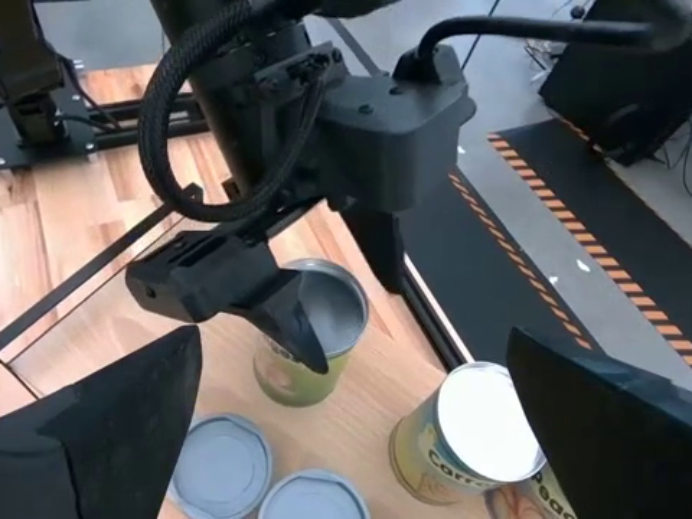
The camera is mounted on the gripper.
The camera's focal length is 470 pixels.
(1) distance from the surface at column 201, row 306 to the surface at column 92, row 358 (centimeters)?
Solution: 22.3 centimeters
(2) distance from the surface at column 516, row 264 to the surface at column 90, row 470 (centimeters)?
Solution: 189.7 centimeters
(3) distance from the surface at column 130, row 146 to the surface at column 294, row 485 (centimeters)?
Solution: 56.0 centimeters
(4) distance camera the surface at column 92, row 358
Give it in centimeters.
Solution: 33.5 centimeters
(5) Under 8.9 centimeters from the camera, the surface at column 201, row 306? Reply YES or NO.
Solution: NO
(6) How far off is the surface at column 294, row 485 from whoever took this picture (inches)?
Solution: 10.6 inches
